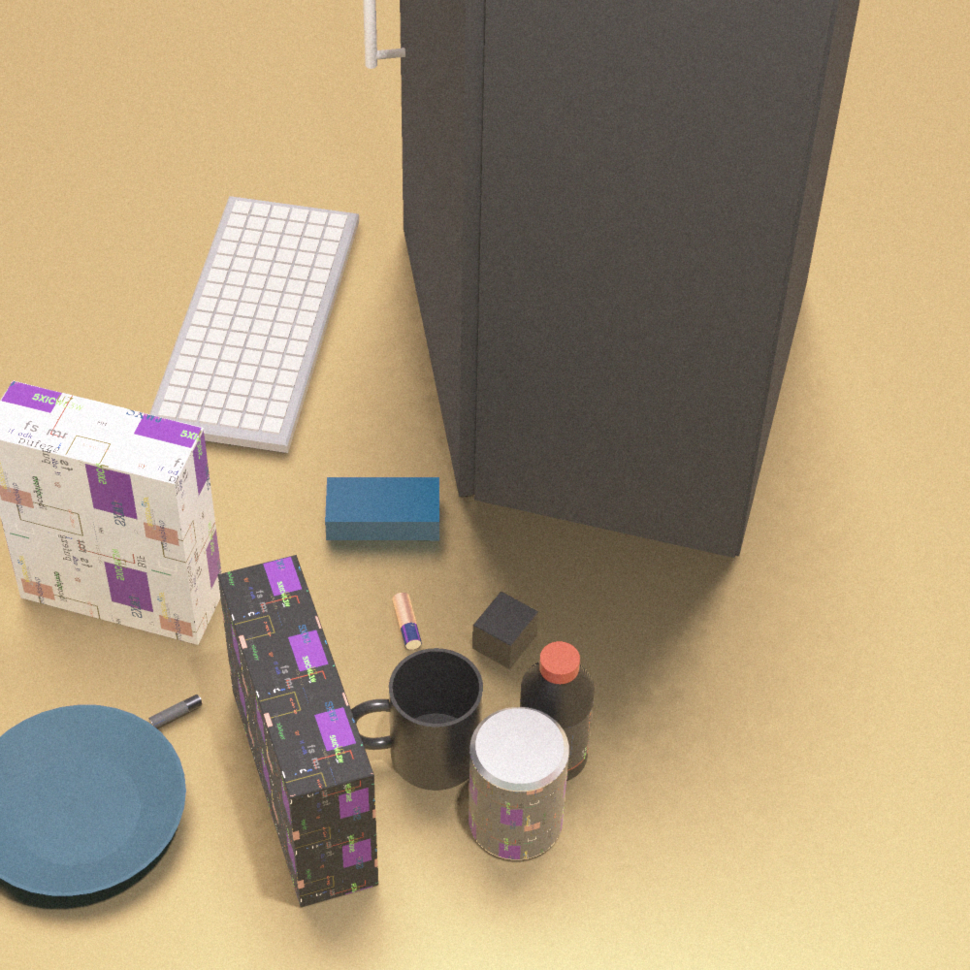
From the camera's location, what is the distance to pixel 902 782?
1.736m

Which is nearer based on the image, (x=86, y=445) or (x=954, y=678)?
(x=86, y=445)

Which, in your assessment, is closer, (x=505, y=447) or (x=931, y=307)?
(x=505, y=447)

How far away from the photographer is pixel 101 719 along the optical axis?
5.700 ft

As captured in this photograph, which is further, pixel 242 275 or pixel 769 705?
pixel 242 275

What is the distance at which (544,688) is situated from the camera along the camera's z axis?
5.421 feet

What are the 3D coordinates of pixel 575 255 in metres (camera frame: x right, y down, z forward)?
(0.069, -0.174, 1.650)

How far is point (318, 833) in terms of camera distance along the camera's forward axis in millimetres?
1581

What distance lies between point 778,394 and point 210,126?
2.168 ft

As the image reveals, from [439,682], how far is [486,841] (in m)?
0.135

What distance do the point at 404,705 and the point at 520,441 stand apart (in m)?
0.252

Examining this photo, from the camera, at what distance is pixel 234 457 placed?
1937mm

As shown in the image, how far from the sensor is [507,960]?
163.2 centimetres

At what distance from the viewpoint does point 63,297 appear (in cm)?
205.7

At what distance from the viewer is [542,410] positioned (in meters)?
1.796

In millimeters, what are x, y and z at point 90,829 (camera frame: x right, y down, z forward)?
(-307, 268, 1691)

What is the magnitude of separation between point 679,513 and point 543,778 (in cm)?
33.4
